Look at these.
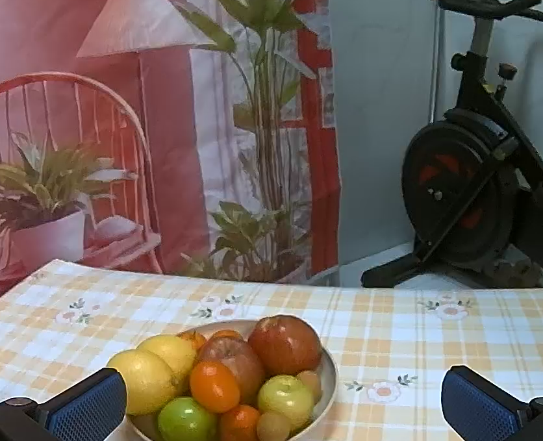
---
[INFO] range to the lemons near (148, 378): 366 mm
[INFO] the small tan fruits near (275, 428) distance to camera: 342 mm
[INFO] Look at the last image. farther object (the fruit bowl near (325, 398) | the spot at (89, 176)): the spot at (89, 176)
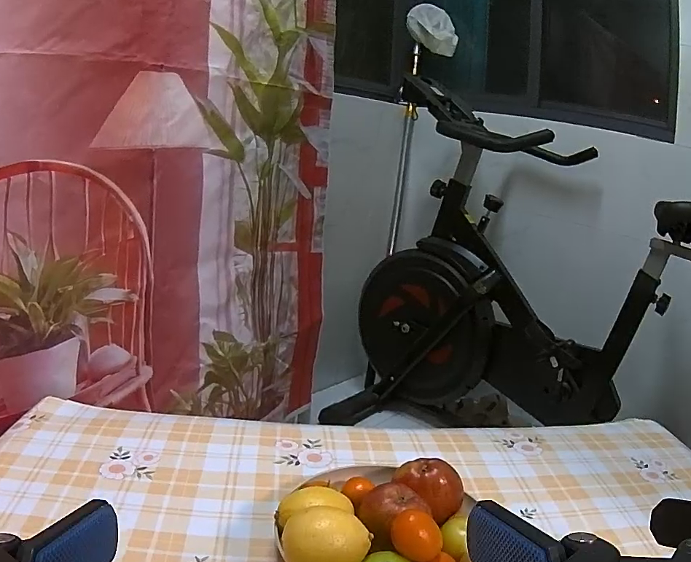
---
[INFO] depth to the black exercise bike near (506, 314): 1452 mm
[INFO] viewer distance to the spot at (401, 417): 1691 mm
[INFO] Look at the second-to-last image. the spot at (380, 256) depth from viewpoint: 1753 mm
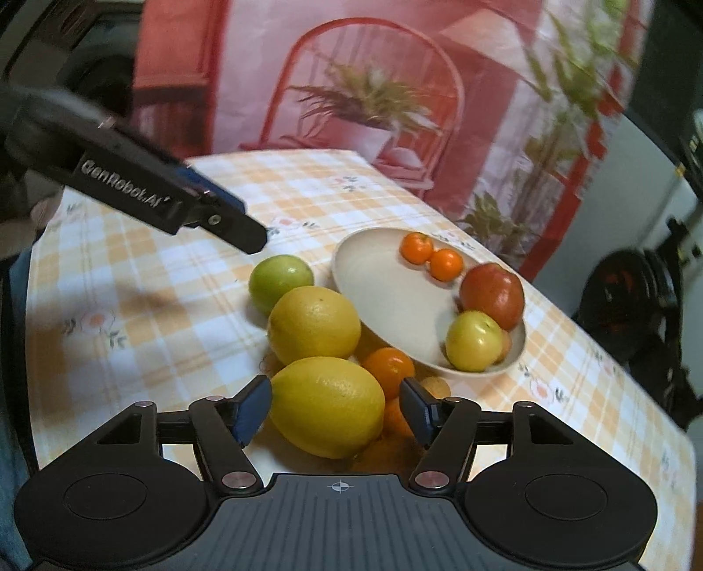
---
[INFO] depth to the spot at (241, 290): 264 mm
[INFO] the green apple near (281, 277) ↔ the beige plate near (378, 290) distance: 106 mm
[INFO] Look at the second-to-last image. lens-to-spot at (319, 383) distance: 1787 mm
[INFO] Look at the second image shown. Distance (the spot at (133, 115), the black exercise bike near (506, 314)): 1088 mm
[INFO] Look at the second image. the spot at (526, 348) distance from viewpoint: 1401 mm
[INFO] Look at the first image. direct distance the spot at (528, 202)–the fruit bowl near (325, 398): 1075 mm
